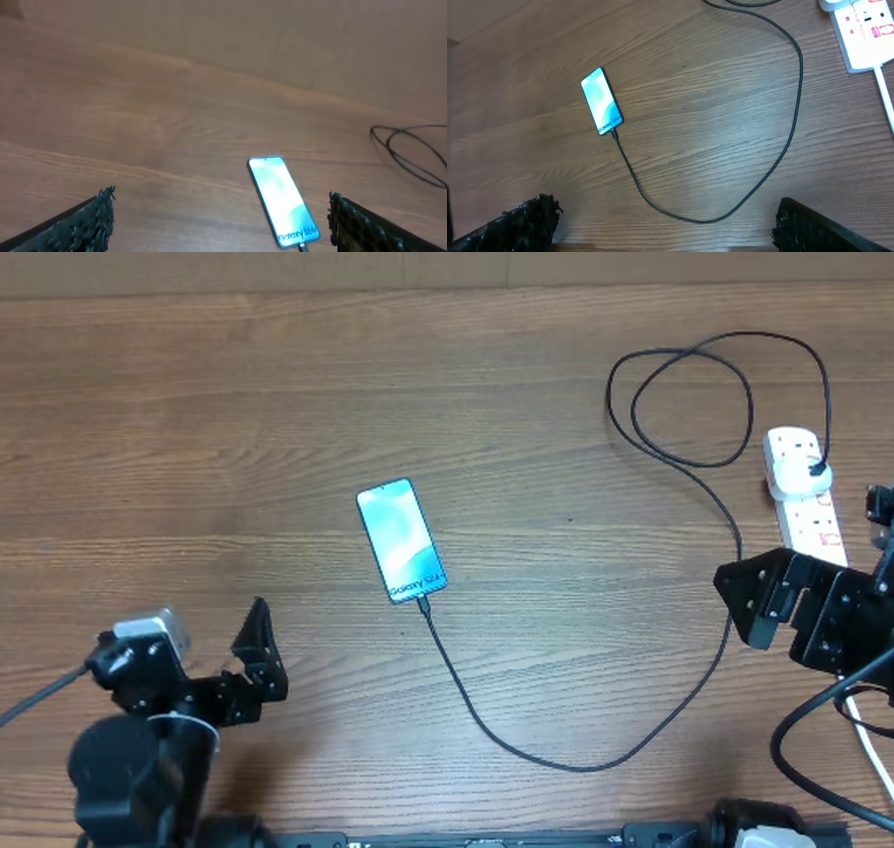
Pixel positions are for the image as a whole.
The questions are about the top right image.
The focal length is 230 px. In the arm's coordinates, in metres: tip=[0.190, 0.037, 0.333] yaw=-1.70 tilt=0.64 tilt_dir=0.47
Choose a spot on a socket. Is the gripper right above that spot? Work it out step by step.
Socket: at (864, 28)
Spot straight below the gripper: (741, 160)
Offset right in the image ≈ 0.181 m
Offset up in the image ≈ 0.202 m
Image right, in the arm's axes = (cos(yaw), sin(yaw)) = (cos(-1.70), sin(-1.70)) = (-0.129, -0.992)
Image up, in the arm's axes = (-sin(yaw), cos(yaw)) = (0.992, -0.129)
Move = offset right × image right + offset up × image up = 0.181 × (-0.129, -0.992) + 0.202 × (0.992, -0.129) = (0.177, -0.206) m
Target = tip + move = (0.190, 0.037) + (0.177, -0.206) = (0.367, -0.169) m
Distance to move = √(0.177² + (-0.206)²) = 0.272 m
Lined up (within 0.02 m)? 0.272 ≥ 0.02, so no
